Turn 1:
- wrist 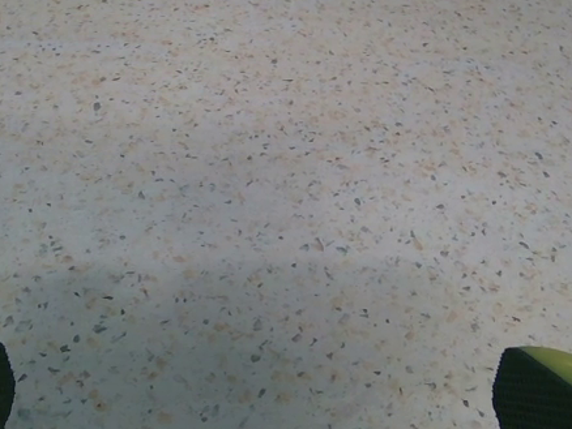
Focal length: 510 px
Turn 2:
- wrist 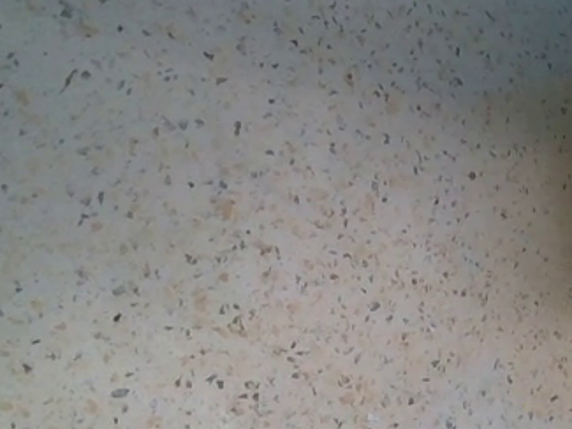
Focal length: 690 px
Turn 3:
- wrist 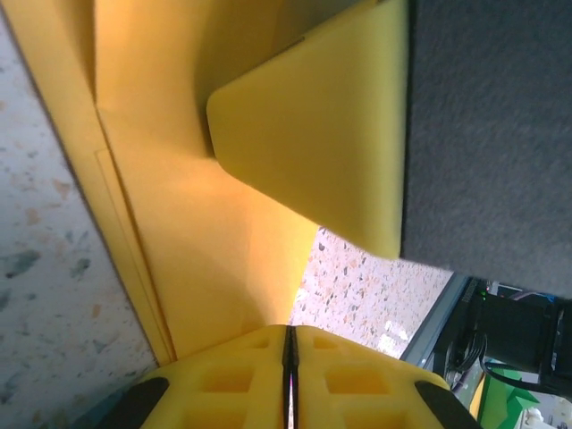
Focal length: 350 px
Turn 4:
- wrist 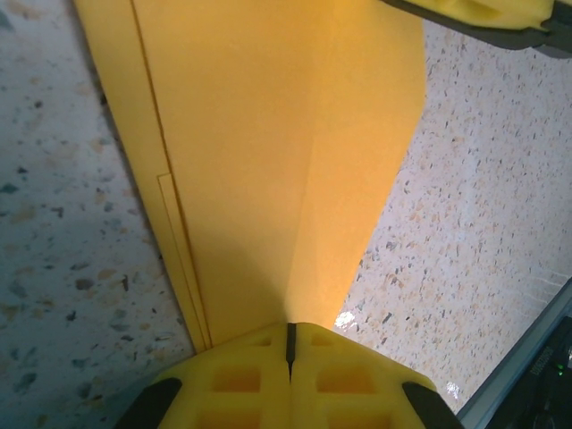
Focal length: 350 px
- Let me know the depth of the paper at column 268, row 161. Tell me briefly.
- Approximately 8.1 centimetres.
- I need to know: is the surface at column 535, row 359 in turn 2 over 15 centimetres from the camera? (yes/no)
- yes
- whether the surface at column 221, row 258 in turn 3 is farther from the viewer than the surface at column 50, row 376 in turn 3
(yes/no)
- yes
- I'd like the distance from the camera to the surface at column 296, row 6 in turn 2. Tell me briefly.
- About 22.3 centimetres from the camera.
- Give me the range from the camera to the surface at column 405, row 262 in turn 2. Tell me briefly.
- Close to 24.5 centimetres.
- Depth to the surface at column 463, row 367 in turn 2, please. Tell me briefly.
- About 25.9 centimetres from the camera.
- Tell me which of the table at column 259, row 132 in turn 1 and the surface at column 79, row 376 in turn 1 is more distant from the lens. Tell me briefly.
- The more distant is the table at column 259, row 132 in turn 1.
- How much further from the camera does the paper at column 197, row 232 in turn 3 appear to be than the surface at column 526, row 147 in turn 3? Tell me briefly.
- Around 3.1 centimetres deeper.
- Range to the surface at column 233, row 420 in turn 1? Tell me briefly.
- About 15.9 centimetres from the camera.
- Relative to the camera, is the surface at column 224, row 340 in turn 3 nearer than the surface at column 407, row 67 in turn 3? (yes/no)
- no
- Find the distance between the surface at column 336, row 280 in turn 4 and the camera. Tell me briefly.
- Somewhere near 10.5 centimetres.
